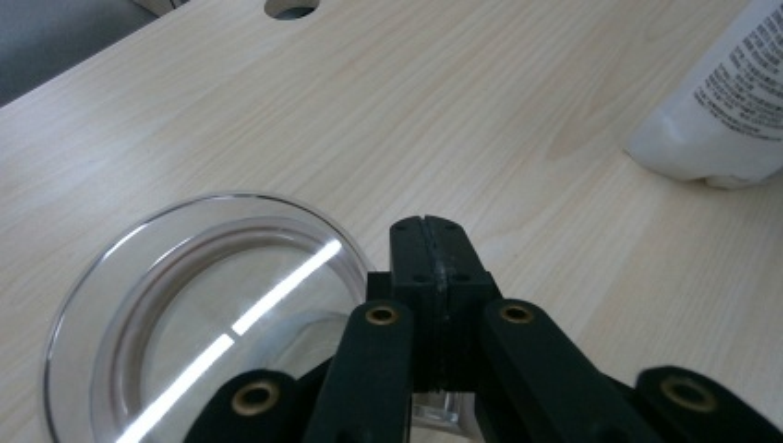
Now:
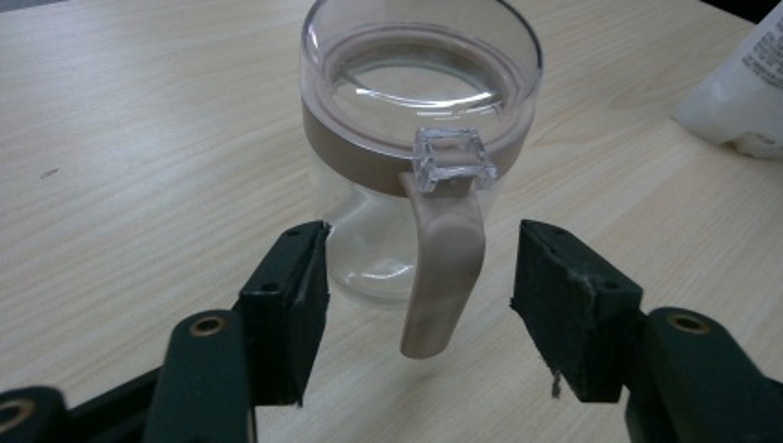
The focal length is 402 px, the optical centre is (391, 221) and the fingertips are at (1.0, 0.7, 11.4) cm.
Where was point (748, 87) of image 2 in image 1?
[707, 129]
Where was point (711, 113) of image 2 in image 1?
[669, 155]
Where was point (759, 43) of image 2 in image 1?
[712, 77]
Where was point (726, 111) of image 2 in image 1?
[686, 155]
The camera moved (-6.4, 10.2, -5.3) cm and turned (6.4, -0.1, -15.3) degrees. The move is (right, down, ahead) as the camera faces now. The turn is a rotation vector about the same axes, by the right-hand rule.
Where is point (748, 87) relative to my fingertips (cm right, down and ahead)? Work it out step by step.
Match in image 1: (707, 129)
Lens distortion: small
With the camera's turn undone = (707, 129) rotated by (-6.4, 0.1, 15.3) degrees = (713, 260)
Shift in y = 260 - 87 = 173 px
Pixels from centre = 260 - 221 = 39 px
Depth = (focal length * move down - pixels from centre * move ahead) / shift = (402 * 10.2 - 39 * (-5.3)) / 173 = (4100.4 - (-206.7)) / 173 = 4307.1 / 173 = 24.9 cm
Right of the camera: about 22.3 cm
Down from the camera: about -8.4 cm
Offset = (right, down, depth) - fingertips = (22.3, -8.4, 24.9) - (1.0, 0.7, 11.4) = (21.3, -9.1, 13.5) cm
Between the fingers? no
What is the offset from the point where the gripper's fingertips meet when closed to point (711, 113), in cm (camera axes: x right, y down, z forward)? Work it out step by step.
Match in image 1: (669, 155)
Lens distortion: small
With the camera's turn undone = (669, 155) rotated by (-6.4, 0.1, 15.3) degrees = (671, 275)
Shift in y = 275 - 113 = 162 px
Pixels from centre = 275 - 221 = 54 px
Depth = (focal length * move down - pixels from centre * move ahead) / shift = (402 * 10.2 - 54 * (-5.3)) / 162 = (4100.4 - (-286.2)) / 162 = 4386.6 / 162 = 27.1 cm
Right of the camera: about 21.8 cm
Down from the camera: about -7.4 cm
Offset = (right, down, depth) - fingertips = (21.8, -7.4, 27.1) - (1.0, 0.7, 11.4) = (20.8, -8.1, 15.7) cm
Between the fingers? no
